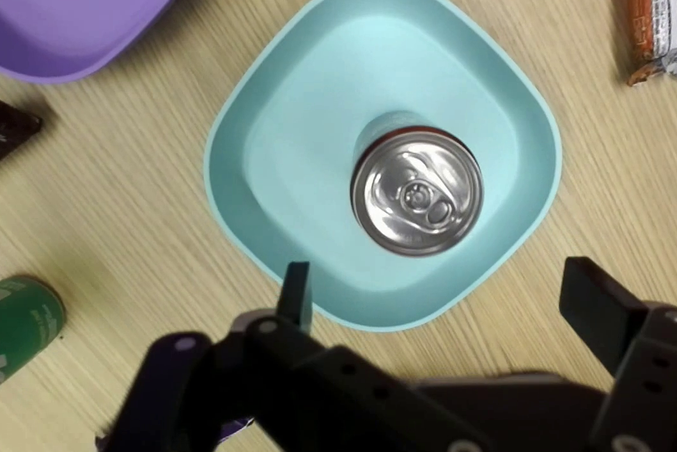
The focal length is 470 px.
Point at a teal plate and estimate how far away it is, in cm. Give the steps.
Location: (368, 58)
Edges: (273, 278), (491, 38)
Apparent span = sqrt((491 - 273)^2 + (278 - 38)^2) = 324 px
Actual span: about 18.6 cm
Depth = focal length * actual span / apparent span = 470 * 18.6 / 324 = 27.0 cm
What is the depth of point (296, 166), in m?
0.299
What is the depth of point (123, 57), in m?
0.286
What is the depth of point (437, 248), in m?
0.199
